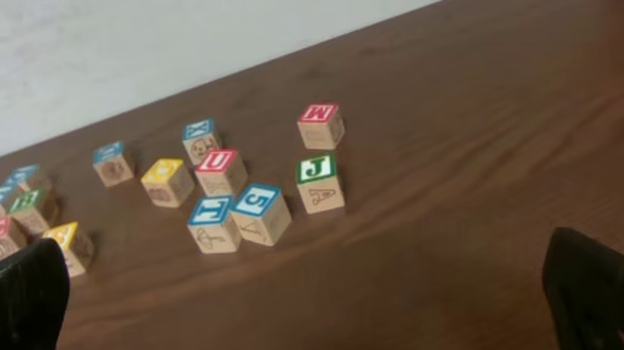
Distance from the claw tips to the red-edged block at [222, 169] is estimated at 12 inches.
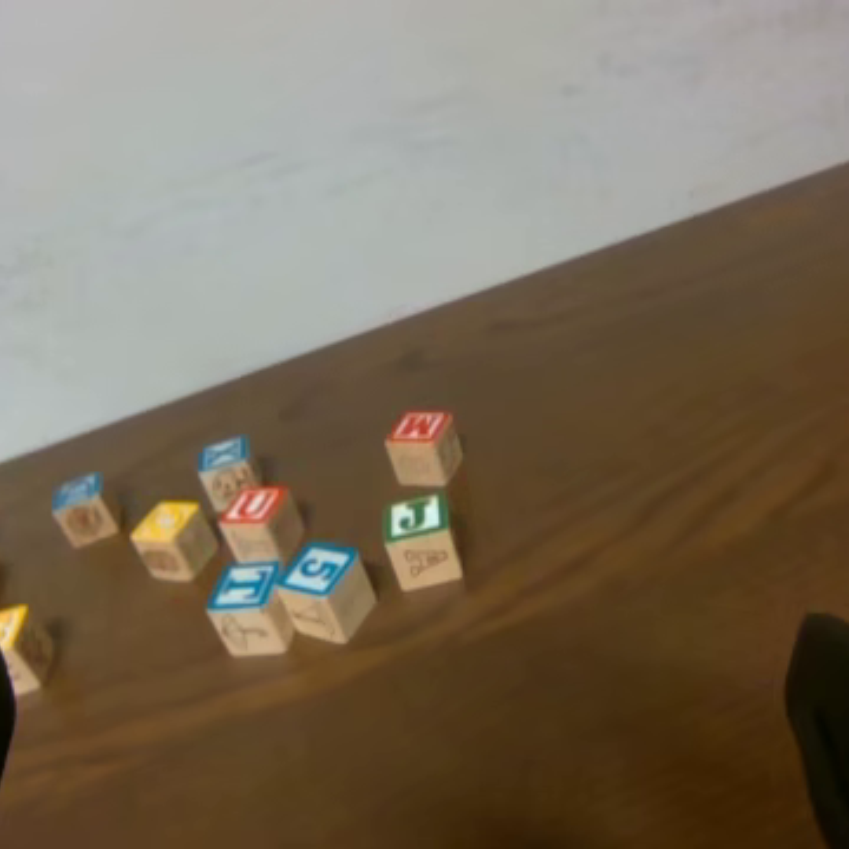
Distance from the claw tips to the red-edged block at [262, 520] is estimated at 12 inches.
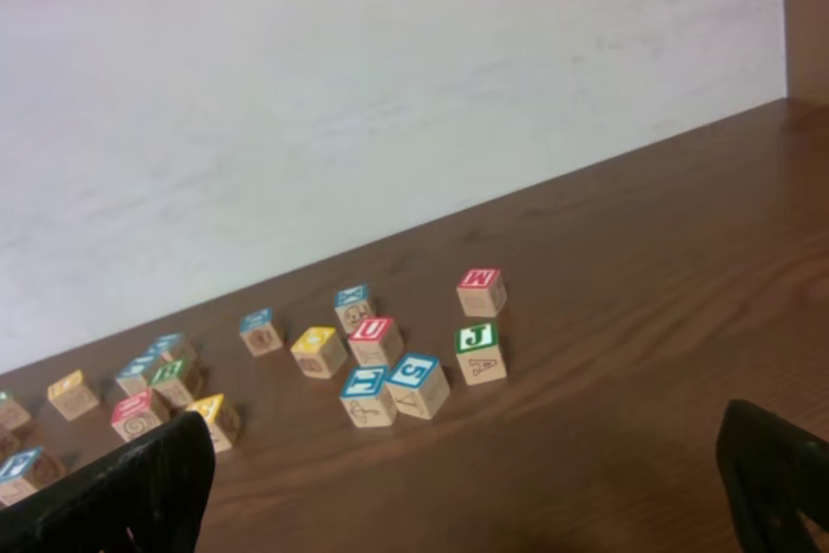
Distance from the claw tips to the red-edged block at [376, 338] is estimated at 12 inches.
